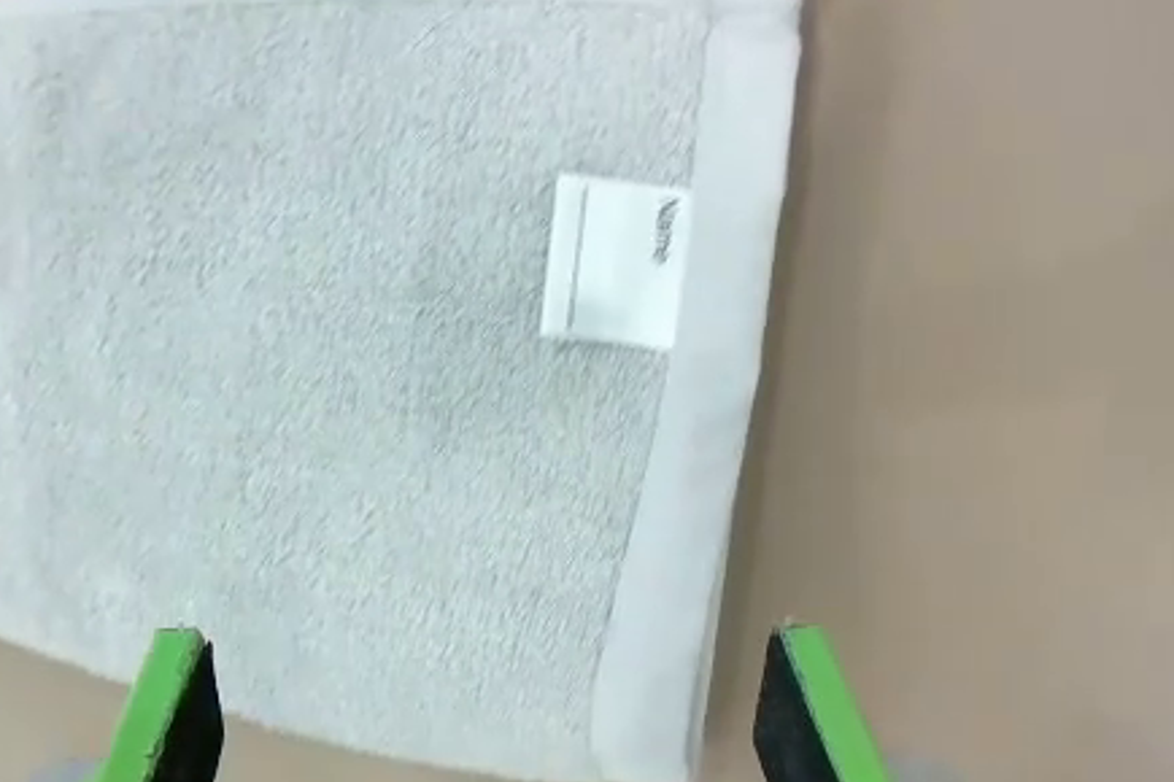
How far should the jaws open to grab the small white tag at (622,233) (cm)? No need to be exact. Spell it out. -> three centimetres
